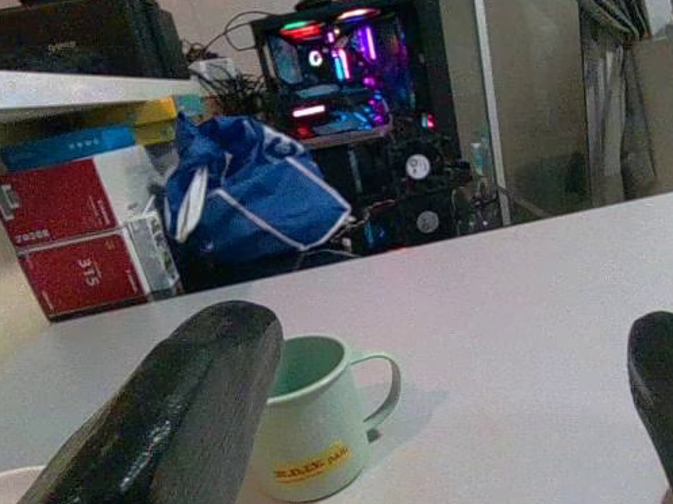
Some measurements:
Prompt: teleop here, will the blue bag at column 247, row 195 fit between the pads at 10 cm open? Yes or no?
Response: No

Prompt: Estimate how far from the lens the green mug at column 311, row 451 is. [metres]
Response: 0.321 m

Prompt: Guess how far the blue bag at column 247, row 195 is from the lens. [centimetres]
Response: 82.6 cm

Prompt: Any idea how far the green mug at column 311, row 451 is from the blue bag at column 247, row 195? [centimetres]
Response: 58.7 cm

